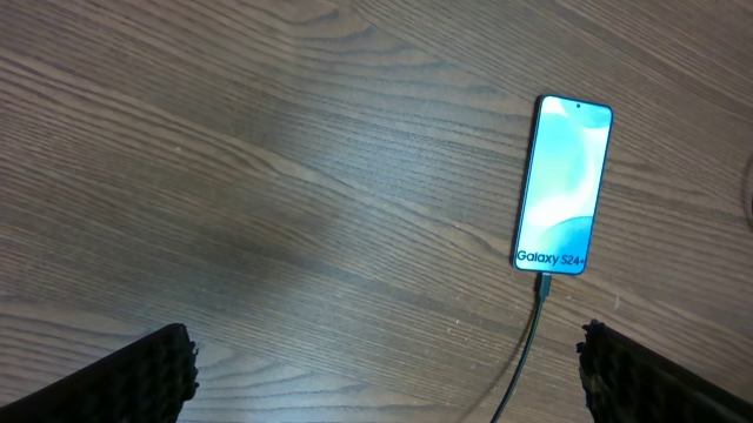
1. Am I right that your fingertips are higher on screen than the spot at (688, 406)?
Yes.
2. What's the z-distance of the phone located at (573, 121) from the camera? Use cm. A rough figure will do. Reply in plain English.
Depth: 34 centimeters.
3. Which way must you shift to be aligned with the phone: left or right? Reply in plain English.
I'd say right.
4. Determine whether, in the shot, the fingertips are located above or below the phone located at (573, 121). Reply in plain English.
In the shot, the fingertips are below the phone located at (573, 121).
